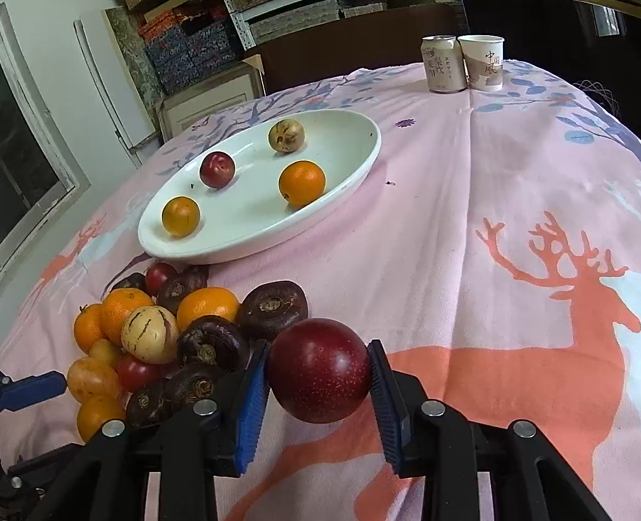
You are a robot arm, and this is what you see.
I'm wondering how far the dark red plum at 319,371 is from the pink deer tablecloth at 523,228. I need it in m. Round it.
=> Approximately 0.17m.
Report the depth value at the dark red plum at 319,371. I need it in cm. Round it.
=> That's 10cm.
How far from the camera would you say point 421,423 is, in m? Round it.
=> 0.07m or so.
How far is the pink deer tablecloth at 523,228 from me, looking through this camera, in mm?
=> Approximately 176mm.
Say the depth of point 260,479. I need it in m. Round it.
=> 0.11m from the camera.
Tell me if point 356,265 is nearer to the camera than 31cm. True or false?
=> True.
